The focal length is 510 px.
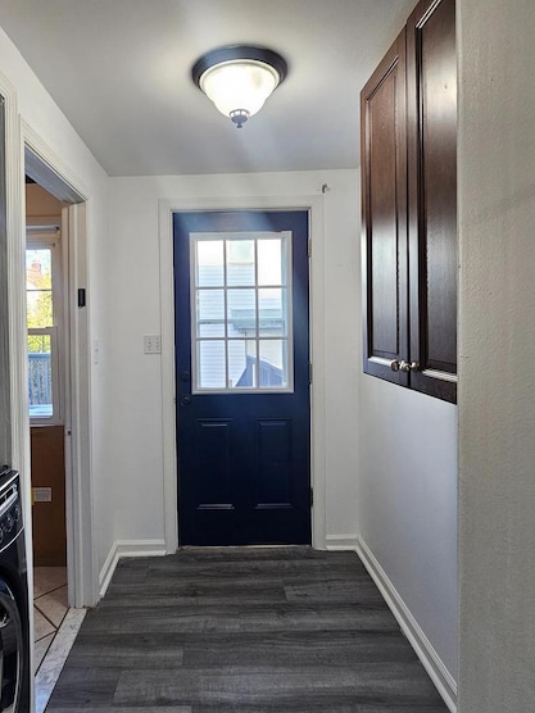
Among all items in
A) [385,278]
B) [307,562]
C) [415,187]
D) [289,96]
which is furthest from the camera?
[307,562]

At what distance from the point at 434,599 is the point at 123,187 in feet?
8.12

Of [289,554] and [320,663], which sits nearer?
[320,663]

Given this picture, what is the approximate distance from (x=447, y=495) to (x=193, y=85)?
1.70 meters

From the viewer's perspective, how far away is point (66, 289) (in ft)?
7.57

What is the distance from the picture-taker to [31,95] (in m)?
1.56

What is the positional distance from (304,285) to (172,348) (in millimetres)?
843

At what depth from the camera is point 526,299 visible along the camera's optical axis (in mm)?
574

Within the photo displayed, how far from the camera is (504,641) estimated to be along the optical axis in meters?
0.64

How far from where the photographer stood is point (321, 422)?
9.99ft

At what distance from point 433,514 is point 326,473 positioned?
1053 millimetres

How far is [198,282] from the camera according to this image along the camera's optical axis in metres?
2.94

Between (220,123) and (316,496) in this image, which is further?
(316,496)

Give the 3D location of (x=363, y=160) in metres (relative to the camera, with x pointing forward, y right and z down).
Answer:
(1.54, 0.28, -0.59)

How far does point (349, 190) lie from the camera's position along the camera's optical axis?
9.56 ft

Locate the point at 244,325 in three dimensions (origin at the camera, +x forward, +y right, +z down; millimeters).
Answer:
(2987, -145, -190)

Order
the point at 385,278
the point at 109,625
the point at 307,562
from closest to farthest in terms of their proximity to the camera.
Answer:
the point at 385,278, the point at 109,625, the point at 307,562

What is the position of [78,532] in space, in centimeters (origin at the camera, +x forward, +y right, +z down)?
(236, -88, 82)

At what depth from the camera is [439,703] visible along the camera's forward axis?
6.36 ft

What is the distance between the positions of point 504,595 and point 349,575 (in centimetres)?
235

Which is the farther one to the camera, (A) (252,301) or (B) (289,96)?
(A) (252,301)

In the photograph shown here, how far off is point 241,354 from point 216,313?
28 centimetres

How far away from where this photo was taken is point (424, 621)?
7.13ft
